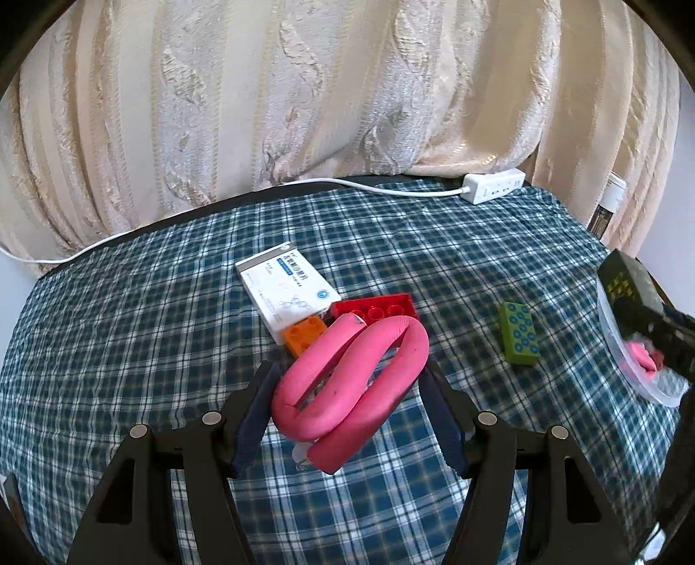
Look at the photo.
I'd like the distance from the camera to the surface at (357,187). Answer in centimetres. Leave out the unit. 39.4
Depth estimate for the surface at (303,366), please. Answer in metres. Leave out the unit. 0.109
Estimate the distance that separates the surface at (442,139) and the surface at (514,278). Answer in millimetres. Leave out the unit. 288
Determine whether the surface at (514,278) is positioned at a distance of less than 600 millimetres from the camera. yes
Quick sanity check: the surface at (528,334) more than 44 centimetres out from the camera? no
